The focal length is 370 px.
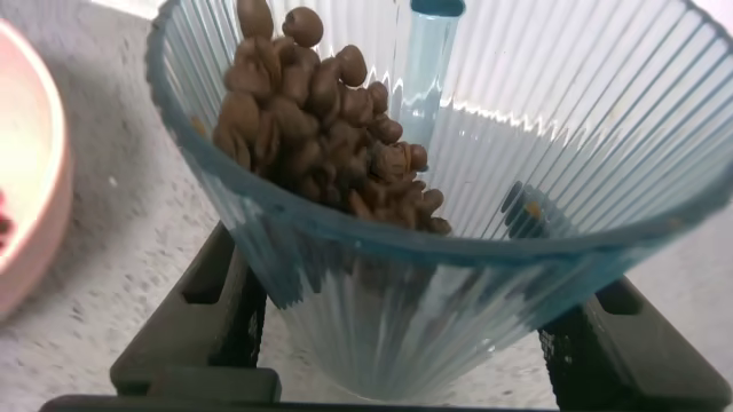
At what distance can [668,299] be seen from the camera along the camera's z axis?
0.297 metres

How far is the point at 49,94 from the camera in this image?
11.8 centimetres

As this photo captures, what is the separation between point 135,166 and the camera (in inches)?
7.57

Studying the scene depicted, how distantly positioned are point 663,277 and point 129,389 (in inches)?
14.97

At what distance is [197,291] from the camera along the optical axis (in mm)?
80

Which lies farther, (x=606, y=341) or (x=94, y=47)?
(x=94, y=47)

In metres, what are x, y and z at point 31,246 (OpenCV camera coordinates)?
(-0.096, 0.011, 0.107)

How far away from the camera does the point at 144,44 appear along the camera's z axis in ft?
0.736

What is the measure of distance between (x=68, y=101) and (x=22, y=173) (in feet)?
0.183

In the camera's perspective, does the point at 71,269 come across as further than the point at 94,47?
No

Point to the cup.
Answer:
(459, 229)

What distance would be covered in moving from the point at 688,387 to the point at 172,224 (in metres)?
0.197

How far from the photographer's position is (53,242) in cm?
12.3

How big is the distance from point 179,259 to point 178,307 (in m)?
0.117

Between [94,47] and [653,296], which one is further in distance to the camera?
[653,296]

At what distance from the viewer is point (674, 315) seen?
0.291m

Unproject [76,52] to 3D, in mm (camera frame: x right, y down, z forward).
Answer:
(-162, -89, 207)

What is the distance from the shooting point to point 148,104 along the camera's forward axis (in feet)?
0.686
